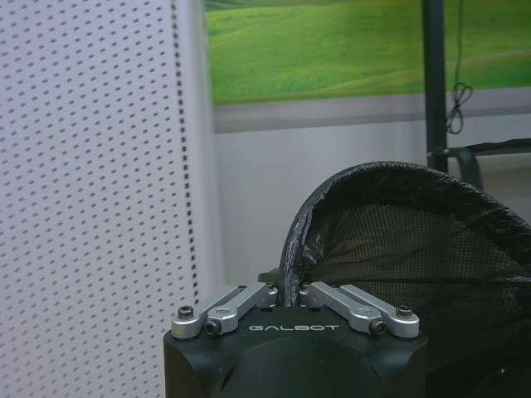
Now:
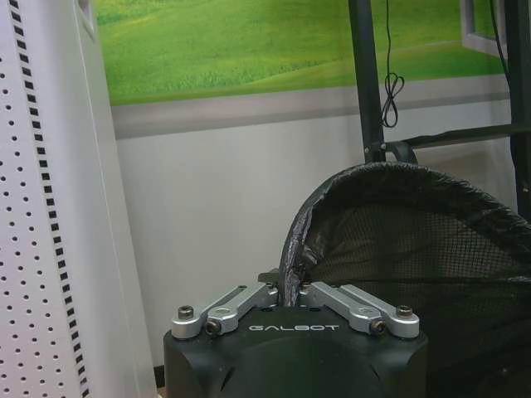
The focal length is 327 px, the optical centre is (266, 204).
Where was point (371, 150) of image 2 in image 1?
[434, 154]
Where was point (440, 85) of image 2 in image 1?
[512, 94]
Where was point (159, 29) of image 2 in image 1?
[248, 41]
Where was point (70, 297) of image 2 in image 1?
[192, 248]
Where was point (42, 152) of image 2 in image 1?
[182, 140]
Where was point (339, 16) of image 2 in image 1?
[412, 27]
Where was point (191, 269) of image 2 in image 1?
[259, 251]
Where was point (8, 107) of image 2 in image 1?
[165, 108]
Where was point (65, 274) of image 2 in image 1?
[190, 230]
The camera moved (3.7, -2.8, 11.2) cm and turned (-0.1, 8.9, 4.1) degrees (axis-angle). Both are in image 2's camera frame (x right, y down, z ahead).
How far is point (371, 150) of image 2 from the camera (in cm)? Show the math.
In image 1: (434, 154)
Lens distortion: small
Without the rotation = (434, 154) rotated by (0.1, -8.9, -4.1) degrees = (371, 147)
Shift in y = 147 - 150 = -3 px, too small to triangulate
Depth by eye ≈ 83.3 cm
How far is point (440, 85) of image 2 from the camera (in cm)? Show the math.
In image 1: (512, 94)
Lens distortion: small
Without the rotation = (512, 94) rotated by (0.1, -8.9, -4.1) degrees = (433, 90)
Shift in x = 433 - 440 = -7 px, too small to triangulate
Depth by eye ≈ 102.2 cm
